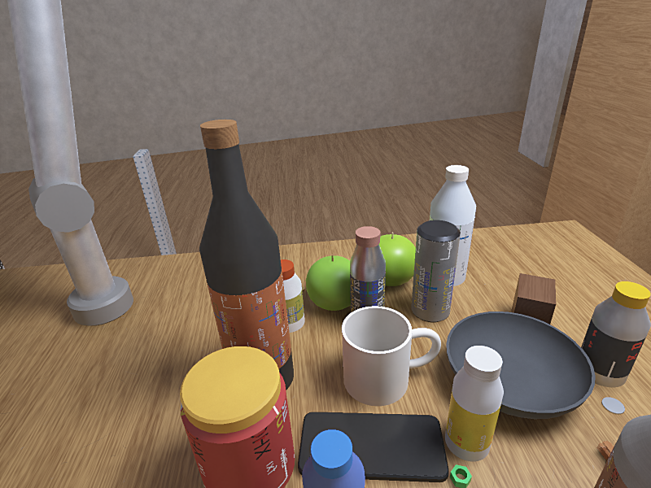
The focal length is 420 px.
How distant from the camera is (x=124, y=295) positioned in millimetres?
609

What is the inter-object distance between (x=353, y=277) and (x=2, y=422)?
42.6 centimetres

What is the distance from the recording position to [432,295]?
54.1cm

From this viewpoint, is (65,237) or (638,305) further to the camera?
(65,237)

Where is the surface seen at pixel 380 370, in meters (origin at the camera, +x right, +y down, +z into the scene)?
(0.057, 0.130, 0.428)

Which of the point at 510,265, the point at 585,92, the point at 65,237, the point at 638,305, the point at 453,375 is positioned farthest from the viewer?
the point at 585,92

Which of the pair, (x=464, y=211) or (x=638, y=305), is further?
(x=464, y=211)

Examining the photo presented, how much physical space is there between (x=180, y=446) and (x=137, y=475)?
0.04 m

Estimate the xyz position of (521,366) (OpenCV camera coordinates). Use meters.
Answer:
(0.230, 0.144, 0.489)

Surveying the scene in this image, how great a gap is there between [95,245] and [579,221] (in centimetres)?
167.2

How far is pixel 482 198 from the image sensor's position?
8.008 ft

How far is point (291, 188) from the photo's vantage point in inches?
107.04

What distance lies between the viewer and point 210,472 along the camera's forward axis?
0.34 metres

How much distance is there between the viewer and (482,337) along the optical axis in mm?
518

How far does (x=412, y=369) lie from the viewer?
0.50 m

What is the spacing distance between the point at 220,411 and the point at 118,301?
35.8cm

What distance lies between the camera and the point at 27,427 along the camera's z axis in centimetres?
45.3

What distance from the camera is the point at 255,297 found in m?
0.40

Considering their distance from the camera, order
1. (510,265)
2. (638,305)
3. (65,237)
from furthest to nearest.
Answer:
(510,265), (65,237), (638,305)

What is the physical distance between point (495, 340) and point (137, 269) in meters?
0.58

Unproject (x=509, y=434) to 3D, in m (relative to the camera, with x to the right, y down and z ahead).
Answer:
(0.186, 0.192, 0.419)

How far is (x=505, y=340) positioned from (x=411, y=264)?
0.16 meters
